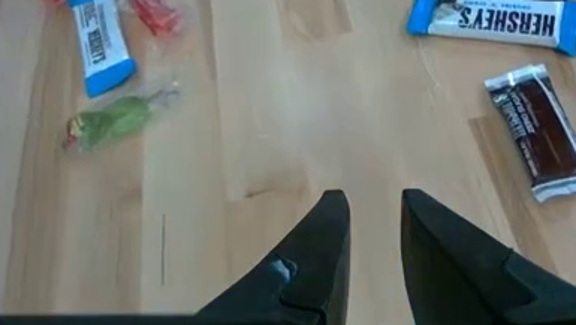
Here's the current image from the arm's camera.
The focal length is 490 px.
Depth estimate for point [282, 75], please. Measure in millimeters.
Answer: 287 millimeters
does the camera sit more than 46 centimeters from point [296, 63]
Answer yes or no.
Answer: no
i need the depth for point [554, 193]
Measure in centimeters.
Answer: 20.8 centimeters
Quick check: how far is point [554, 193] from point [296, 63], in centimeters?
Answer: 15.7 centimeters
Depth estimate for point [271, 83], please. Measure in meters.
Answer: 0.287 meters
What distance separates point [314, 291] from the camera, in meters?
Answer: 0.064 meters
